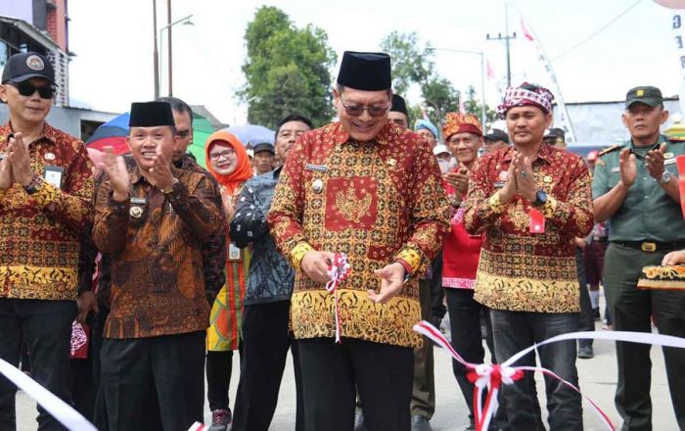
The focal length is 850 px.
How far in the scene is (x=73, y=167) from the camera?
434 cm

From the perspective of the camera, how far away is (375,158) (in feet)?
11.6

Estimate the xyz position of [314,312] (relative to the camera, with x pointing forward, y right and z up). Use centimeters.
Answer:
(343, -11, -39)

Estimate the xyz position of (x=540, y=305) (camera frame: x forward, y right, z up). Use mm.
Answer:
(4484, 1050, -475)

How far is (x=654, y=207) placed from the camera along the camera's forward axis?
507 centimetres

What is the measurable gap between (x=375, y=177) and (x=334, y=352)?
2.42ft

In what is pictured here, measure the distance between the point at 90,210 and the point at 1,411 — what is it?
107 cm

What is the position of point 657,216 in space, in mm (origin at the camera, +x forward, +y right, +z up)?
(5055, 1880, -9)

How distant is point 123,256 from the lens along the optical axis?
390 centimetres

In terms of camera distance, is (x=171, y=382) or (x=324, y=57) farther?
(x=324, y=57)

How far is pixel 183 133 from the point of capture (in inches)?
185

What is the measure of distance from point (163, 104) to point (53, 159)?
2.27ft

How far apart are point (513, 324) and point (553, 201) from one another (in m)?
0.75

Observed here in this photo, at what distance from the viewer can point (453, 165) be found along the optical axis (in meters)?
8.62

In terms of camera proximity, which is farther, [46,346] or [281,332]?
[281,332]

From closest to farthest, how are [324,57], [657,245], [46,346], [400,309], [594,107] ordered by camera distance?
[400,309] → [46,346] → [657,245] → [594,107] → [324,57]

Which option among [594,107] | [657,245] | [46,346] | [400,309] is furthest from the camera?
[594,107]

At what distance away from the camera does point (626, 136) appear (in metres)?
24.9

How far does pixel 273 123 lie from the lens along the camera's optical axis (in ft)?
175

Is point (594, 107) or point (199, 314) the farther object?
point (594, 107)

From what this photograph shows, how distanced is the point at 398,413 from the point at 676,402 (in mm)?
2367

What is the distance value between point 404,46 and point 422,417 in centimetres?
7039

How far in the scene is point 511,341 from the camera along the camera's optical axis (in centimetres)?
464
